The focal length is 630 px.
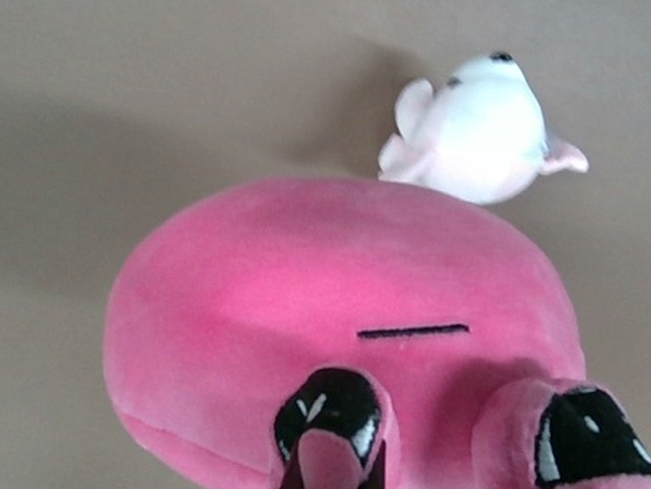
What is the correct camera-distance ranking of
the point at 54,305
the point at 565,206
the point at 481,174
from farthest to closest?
the point at 565,206
the point at 54,305
the point at 481,174

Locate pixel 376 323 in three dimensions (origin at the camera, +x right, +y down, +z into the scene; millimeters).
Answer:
(16, 24, 191)

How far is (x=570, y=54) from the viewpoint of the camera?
59.9 cm

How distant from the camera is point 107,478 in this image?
67.2 cm

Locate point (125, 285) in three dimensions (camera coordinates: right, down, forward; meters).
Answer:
(-0.068, 0.014, 0.221)

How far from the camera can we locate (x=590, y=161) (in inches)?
25.32

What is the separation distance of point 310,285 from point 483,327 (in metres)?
0.056

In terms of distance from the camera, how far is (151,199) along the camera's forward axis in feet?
1.894

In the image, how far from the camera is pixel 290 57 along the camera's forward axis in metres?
0.555

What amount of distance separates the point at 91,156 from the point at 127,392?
1.287 feet

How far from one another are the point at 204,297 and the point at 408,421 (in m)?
0.075

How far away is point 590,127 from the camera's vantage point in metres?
0.630

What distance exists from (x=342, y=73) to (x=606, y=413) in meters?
0.456

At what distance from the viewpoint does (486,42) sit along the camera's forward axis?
0.581 m

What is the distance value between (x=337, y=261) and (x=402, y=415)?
5.2 centimetres

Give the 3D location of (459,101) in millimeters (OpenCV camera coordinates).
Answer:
(96, -103, 446)

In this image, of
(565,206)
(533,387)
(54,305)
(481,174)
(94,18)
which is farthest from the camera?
(565,206)

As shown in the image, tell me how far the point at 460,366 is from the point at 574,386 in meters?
0.033

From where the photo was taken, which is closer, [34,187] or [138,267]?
[138,267]

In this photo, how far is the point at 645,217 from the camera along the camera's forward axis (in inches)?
26.78

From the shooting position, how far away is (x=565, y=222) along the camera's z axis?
2.178 ft

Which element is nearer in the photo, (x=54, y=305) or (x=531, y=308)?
(x=531, y=308)
